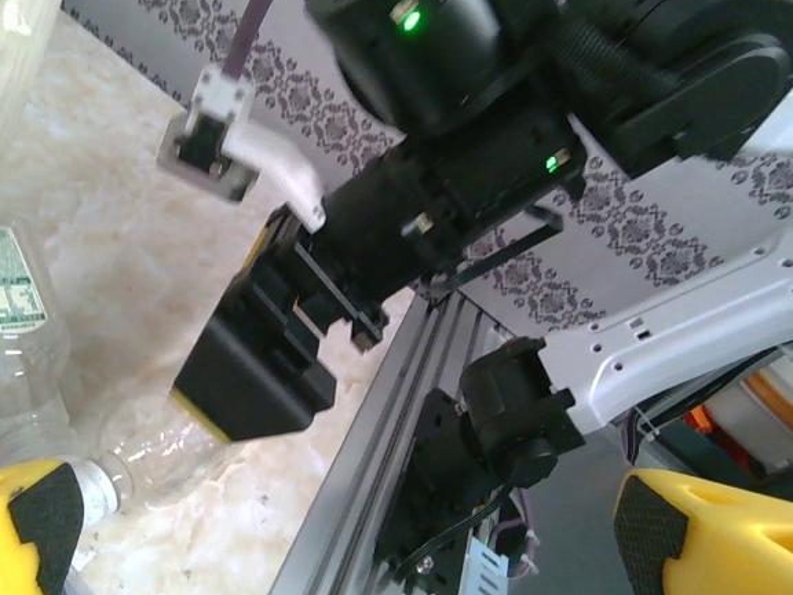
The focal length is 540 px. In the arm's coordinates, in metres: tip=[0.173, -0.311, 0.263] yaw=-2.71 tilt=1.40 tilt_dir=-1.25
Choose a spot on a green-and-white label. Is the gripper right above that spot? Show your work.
Green-and-white label: at (11, 306)
Going straight down, the gripper lands: below the image
Gap right in the image ~ -0.100 m
Gap up in the image ~ 0.174 m
Image right, in the arm's axes = (cos(yaw), sin(yaw)) = (cos(-2.71), sin(-2.71)) = (-0.908, -0.418)
Image up, in the arm's axes = (-sin(yaw), cos(yaw)) = (0.418, -0.908)
Move = gap right * image right + gap up * image up = -0.100 * (-0.908, -0.418) + 0.174 * (0.418, -0.908) = (0.164, -0.116) m
New position = tip + move = (0.173, -0.311) + (0.164, -0.116) = (0.337, -0.427) m
Length of the move = sqrt(0.164**2 + (-0.116)**2) = 0.201 m
Lined up (within 0.02 m)? 0.201 >= 0.02, so no
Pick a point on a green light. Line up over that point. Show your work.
Green light: at (412, 19)
Going straight down, the gripper lands: below the image
Gap right in the image ~ -0.009 m
Gap up in the image ~ 0.134 m
Image right, in the arm's axes = (cos(yaw), sin(yaw)) = (cos(-2.71), sin(-2.71)) = (-0.908, -0.418)
Image up, in the arm's axes = (-sin(yaw), cos(yaw)) = (0.418, -0.908)
Move = gap right * image right + gap up * image up = -0.009 * (-0.908, -0.418) + 0.134 * (0.418, -0.908) = (0.064, -0.118) m
New position = tip + move = (0.173, -0.311) + (0.064, -0.118) = (0.237, -0.429) m
Length of the move = sqrt(0.064**2 + (-0.118)**2) = 0.134 m
Already lined up (within 0.02 m)? 0.134 >= 0.02, so no
